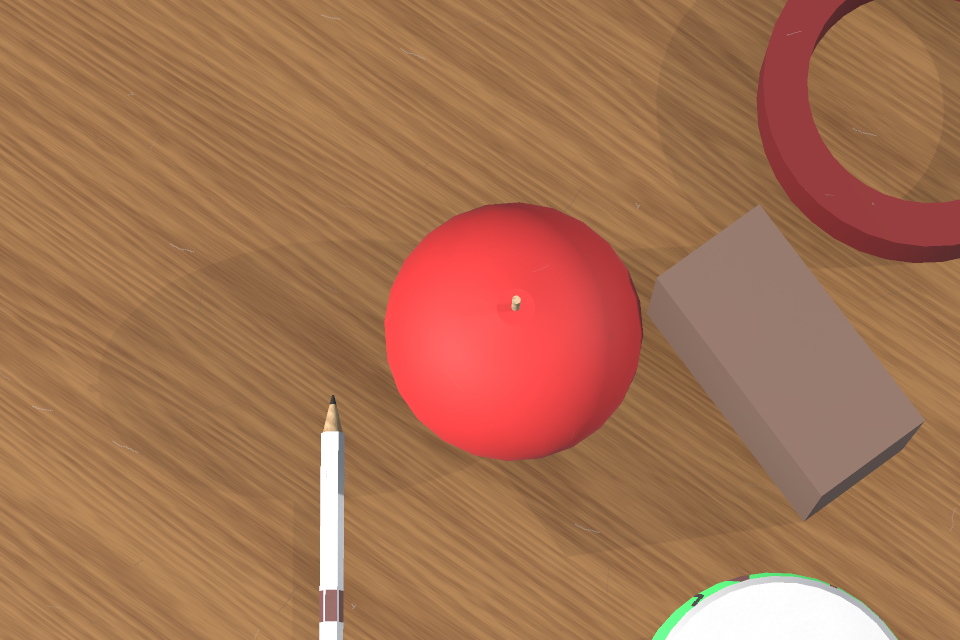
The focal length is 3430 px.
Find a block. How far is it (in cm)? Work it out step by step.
Pixel: (782, 362)
Endpoints: (697, 249), (867, 474)
Size in the image = √((867 − 697)² + (474 − 249)²) = 282 px
True size ≈ 8.7 cm
Depth = focal length × true size / size in the image = 3430 × 8.7 / 282 = 105.8 cm
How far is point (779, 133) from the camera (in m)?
1.080
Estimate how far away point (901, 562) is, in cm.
107.7
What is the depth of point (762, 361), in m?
1.035
